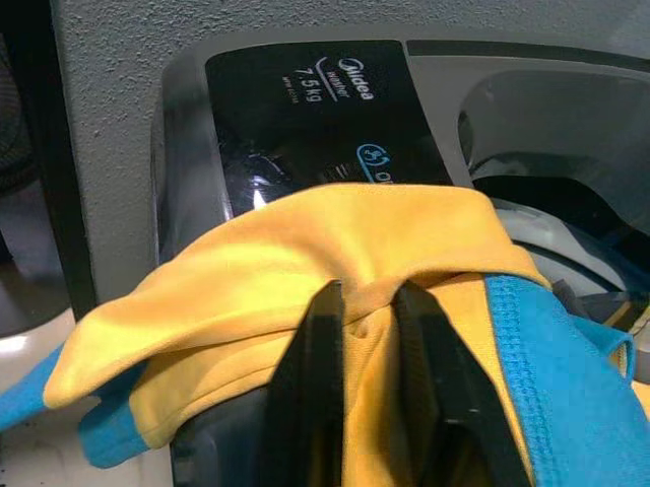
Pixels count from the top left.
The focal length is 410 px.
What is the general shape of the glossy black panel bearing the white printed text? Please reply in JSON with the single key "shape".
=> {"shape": "roughly rectangular"}
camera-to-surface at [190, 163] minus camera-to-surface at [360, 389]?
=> around 2.9 inches
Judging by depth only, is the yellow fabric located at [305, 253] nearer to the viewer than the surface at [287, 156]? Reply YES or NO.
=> YES
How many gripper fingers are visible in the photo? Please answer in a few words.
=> Two gripper fingers.
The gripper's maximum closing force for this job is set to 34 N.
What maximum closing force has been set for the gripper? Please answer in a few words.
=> 34 N.
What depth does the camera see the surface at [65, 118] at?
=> around 13.5 inches
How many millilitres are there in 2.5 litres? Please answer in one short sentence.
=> There are 2,500 millilitres in 2.5 litres.
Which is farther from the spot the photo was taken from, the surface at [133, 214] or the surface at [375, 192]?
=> the surface at [133, 214]
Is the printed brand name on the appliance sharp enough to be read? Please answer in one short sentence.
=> Yes, the brand name is sharp enough to be read.
